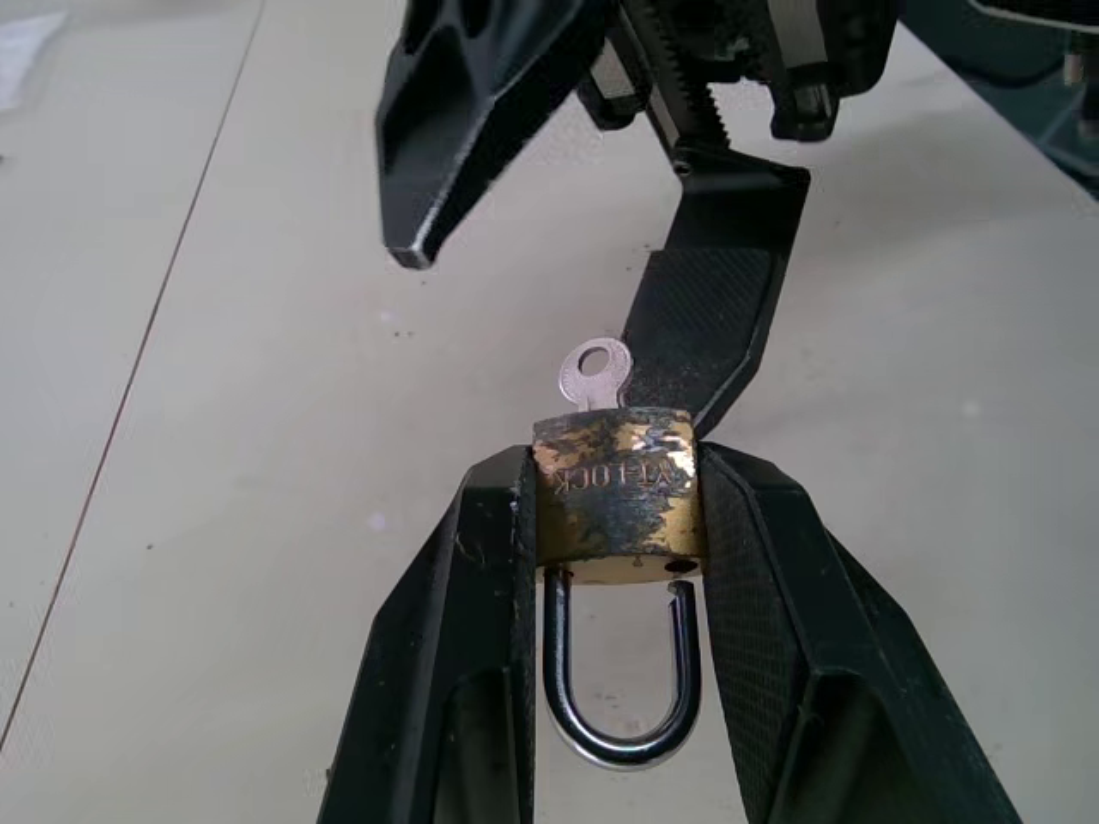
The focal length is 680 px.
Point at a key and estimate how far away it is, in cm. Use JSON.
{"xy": [591, 373], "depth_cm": 11.0}
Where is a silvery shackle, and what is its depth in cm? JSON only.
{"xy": [622, 752], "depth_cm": 8.0}
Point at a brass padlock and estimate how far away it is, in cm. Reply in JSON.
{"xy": [617, 500], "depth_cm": 9.1}
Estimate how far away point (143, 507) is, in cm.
22.0
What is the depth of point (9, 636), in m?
0.197
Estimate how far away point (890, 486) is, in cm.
19.2
